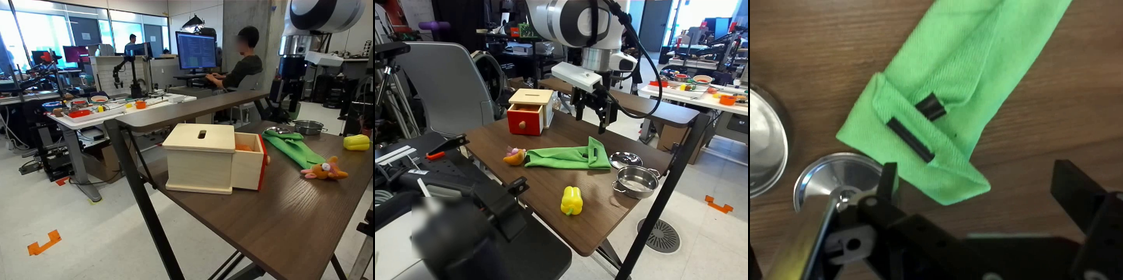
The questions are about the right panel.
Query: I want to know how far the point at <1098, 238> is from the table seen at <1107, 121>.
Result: 0.226 m
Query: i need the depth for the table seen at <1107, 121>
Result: 0.273 m
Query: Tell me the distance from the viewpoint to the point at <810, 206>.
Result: 0.105 m
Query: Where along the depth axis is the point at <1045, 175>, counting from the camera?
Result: 0.287 m
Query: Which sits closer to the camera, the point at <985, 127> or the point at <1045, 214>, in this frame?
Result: the point at <985, 127>
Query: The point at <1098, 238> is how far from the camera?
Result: 0.083 m
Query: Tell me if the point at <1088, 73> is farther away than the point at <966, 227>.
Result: no
